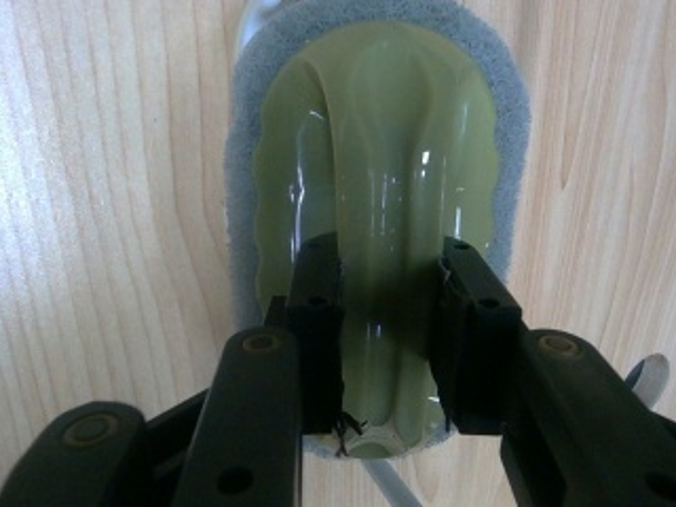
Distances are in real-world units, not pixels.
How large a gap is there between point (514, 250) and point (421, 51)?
15.1 cm

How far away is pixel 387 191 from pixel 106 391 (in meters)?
0.128

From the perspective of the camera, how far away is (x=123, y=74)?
0.436ft

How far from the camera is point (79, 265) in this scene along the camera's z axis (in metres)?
0.143

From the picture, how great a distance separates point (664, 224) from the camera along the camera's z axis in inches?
10.33

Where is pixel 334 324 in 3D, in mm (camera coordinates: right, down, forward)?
(-1, 12, 76)

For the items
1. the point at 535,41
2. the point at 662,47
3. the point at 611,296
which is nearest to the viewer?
the point at 535,41

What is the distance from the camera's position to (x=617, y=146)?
0.747 ft

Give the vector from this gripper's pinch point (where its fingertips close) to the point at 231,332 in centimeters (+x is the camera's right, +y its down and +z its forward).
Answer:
(-4.8, 2.3, 5.8)

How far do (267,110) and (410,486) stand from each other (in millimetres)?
211

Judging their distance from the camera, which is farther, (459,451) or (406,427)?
(459,451)

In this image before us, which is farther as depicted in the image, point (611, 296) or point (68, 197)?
point (611, 296)

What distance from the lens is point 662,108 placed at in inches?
9.16

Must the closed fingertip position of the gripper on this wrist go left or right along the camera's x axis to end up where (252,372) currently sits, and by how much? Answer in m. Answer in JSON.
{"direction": "left", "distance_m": 0.021}

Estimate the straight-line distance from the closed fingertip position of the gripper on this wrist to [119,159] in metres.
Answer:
0.087

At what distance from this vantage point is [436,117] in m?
0.090

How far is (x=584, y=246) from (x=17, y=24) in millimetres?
250

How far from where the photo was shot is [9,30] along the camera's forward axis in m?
0.120

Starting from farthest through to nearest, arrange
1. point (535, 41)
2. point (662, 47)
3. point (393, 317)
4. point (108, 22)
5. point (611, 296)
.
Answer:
point (611, 296), point (662, 47), point (535, 41), point (108, 22), point (393, 317)

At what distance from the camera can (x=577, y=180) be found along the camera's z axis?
22.3 centimetres

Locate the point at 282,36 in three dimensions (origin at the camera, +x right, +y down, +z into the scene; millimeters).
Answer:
(-14, -53, 113)

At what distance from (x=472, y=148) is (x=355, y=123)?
0.030 m

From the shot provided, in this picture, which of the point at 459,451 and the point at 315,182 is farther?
the point at 459,451

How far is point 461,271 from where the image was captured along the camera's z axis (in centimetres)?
8.7

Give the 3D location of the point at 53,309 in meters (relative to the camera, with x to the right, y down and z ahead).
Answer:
(-0.089, 0.018, 0.144)

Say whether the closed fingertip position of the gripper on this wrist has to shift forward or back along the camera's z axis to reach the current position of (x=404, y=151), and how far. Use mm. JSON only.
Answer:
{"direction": "back", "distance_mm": 23}

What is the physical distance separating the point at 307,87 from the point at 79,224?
0.090 metres
